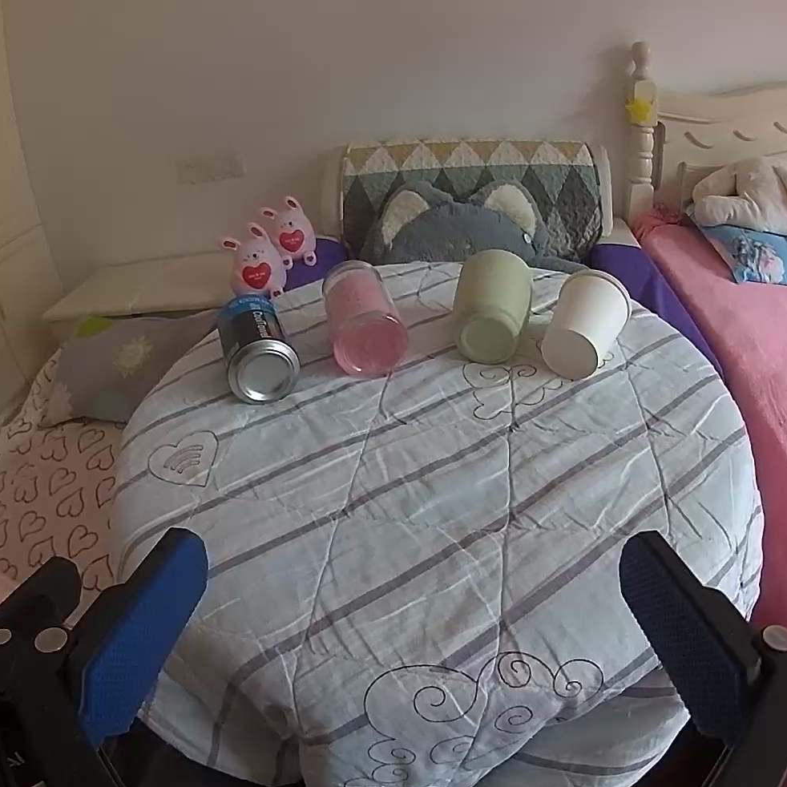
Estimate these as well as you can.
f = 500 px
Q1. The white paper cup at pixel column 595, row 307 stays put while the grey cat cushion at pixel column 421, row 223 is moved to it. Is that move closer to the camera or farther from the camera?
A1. closer

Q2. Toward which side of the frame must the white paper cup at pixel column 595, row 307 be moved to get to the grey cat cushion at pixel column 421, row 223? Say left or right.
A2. left

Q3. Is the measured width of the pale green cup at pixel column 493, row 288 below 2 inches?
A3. no

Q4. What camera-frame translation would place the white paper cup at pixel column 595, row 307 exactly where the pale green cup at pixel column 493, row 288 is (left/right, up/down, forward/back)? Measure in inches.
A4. left 3.6 inches, up 0.8 inches, forward 1.1 inches

